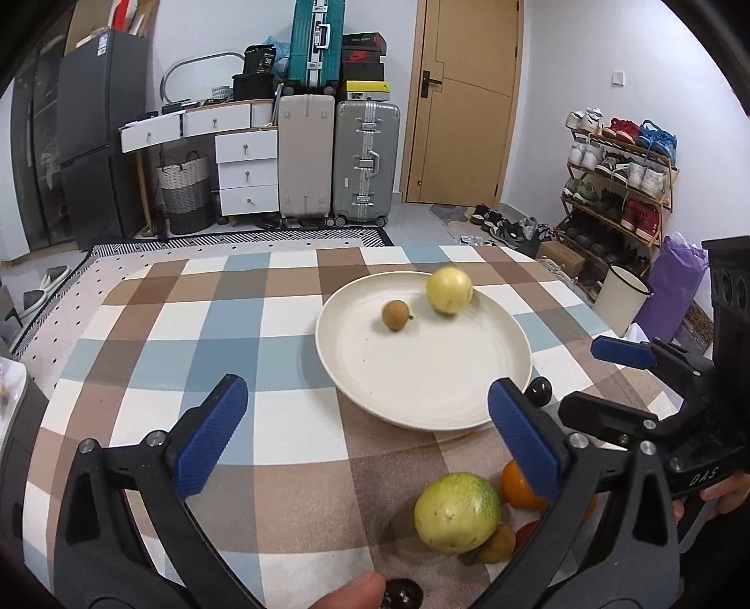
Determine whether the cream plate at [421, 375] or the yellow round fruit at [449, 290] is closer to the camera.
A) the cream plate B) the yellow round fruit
A
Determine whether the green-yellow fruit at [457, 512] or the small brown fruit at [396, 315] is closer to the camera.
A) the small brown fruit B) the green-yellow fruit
B
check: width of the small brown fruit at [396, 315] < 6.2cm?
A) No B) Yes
B
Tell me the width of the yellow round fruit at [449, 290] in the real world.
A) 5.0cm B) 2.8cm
A
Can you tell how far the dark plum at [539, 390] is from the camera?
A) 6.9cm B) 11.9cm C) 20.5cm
C
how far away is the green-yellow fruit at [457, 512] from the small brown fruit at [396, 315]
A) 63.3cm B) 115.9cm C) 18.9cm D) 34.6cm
C
